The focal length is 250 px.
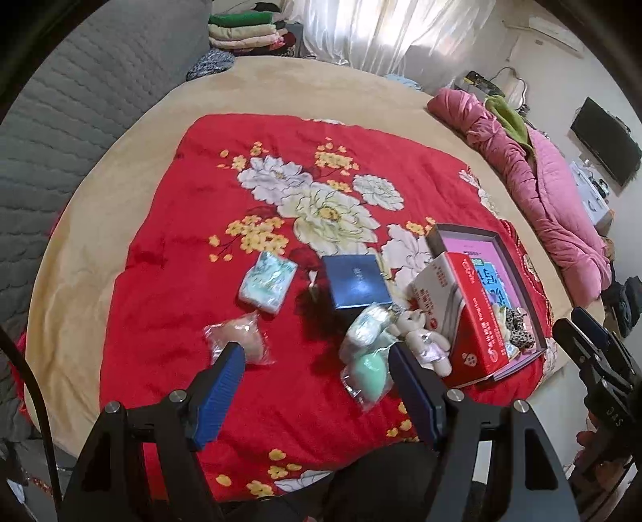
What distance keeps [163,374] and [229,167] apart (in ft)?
1.273

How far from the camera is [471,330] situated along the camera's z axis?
0.257 m

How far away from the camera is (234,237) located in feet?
1.138

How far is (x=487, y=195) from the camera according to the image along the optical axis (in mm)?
587

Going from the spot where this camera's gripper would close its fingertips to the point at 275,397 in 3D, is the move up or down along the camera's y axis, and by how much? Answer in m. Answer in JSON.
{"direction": "down", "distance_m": 0.097}

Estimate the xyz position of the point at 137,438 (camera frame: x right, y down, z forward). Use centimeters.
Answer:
(-6.6, 5.7, 5.7)

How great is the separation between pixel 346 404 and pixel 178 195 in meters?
0.407

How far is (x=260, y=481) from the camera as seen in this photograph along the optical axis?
212 millimetres

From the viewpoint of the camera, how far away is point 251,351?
0.250m

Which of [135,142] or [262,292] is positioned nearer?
[262,292]

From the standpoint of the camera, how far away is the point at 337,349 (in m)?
0.304

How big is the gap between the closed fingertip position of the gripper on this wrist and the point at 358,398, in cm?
16.7

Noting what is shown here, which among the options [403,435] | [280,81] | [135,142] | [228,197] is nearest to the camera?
[403,435]

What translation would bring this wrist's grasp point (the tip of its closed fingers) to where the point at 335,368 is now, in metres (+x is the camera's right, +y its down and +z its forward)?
(0.021, 0.073, 0.158)

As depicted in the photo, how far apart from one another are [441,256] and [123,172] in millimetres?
620

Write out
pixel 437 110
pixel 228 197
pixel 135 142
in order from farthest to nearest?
1. pixel 437 110
2. pixel 135 142
3. pixel 228 197

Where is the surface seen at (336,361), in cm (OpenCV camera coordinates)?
(2.2, 10.1, 29.4)

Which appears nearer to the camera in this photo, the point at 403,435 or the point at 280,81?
the point at 403,435

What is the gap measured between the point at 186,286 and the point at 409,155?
24.76 inches

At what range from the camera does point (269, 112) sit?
0.587m

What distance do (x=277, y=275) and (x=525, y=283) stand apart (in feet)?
1.883

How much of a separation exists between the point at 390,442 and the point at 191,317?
0.303 m

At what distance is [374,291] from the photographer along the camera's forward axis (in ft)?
0.929

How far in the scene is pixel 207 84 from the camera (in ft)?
2.274

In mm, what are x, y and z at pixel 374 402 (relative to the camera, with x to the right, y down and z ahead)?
(65, 141, 254)

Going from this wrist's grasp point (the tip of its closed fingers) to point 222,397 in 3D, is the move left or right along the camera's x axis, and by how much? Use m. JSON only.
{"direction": "left", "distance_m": 0.039}

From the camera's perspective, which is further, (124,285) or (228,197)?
(228,197)
